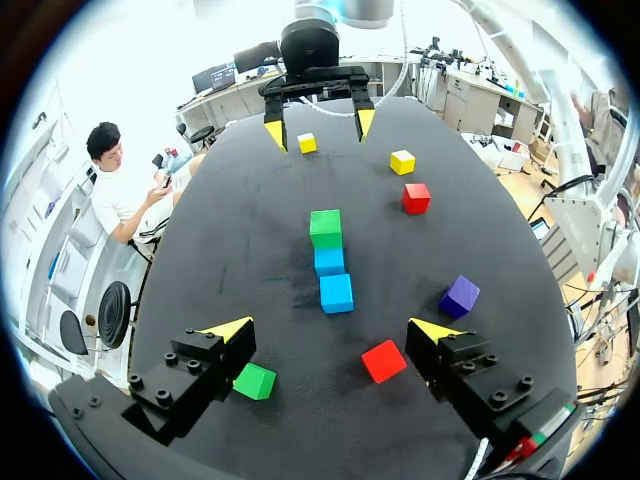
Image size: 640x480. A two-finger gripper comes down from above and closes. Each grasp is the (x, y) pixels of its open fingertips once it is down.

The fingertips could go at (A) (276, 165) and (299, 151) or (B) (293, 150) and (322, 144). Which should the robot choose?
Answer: B

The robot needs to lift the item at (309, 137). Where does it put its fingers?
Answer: [[297, 153], [318, 141]]

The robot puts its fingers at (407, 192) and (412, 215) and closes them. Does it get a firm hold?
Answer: Yes

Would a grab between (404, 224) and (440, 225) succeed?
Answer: No

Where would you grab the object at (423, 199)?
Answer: [[397, 203], [431, 202]]

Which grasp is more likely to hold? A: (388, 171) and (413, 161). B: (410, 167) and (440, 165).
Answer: A

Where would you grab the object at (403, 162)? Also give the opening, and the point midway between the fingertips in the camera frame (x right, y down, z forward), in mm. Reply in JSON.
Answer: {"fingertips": [[385, 169], [418, 165]], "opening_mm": 64, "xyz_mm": [126, -134, 331]}

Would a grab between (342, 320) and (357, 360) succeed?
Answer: No

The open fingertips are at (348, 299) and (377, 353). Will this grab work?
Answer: No

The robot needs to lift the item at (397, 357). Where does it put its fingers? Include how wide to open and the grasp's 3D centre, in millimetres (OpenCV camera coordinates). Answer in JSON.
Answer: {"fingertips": [[356, 376], [404, 348]], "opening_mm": 53, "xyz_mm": [49, 112, 174]}

